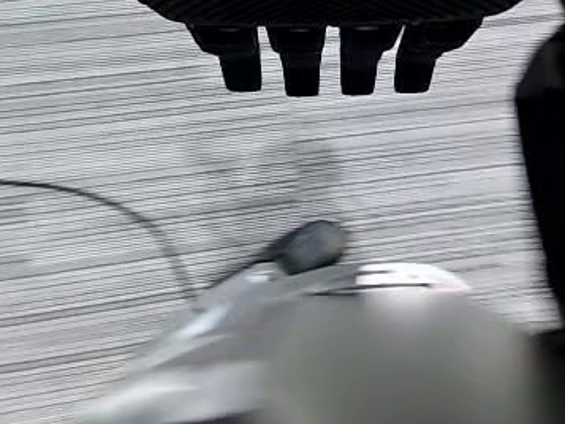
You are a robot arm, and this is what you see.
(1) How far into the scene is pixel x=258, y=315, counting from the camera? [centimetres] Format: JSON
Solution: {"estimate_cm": 47.9}
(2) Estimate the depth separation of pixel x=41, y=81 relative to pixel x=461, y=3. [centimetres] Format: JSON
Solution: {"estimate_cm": 56.4}
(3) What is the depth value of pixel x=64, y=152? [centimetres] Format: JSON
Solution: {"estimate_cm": 61.9}
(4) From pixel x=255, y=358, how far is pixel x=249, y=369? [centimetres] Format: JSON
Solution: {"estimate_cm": 1.2}
